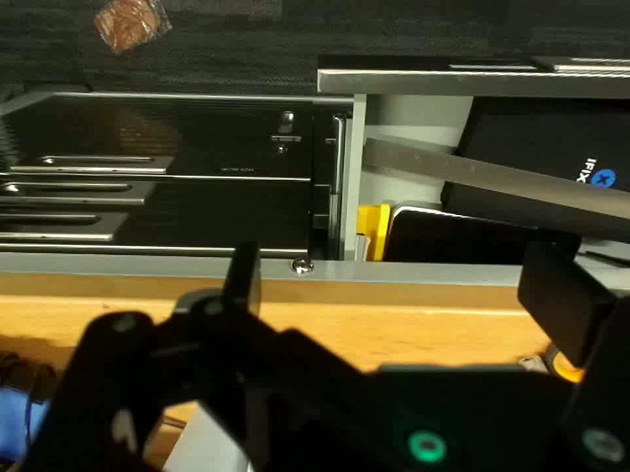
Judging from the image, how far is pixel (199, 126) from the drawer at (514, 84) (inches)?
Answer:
23.6 in
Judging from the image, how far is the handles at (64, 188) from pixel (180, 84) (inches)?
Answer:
30.3 in
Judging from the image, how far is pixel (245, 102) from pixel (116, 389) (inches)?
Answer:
40.4 in
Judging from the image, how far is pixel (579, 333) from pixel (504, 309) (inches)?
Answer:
11.1 in
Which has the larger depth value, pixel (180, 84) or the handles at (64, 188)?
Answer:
Pixel (180, 84)
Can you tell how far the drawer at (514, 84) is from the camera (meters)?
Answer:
0.374 m
